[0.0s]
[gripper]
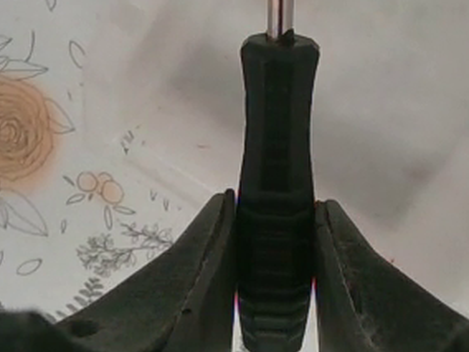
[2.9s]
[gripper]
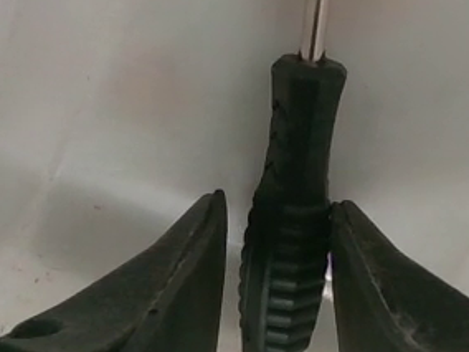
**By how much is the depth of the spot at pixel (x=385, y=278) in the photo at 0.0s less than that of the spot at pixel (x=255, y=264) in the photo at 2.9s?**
2.0 inches

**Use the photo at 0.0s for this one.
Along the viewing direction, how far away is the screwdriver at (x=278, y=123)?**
~5.2 inches

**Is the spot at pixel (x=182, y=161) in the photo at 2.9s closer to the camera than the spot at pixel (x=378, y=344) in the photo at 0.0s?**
No

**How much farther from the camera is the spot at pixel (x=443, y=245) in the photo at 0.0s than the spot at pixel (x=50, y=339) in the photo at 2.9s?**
6.7 inches

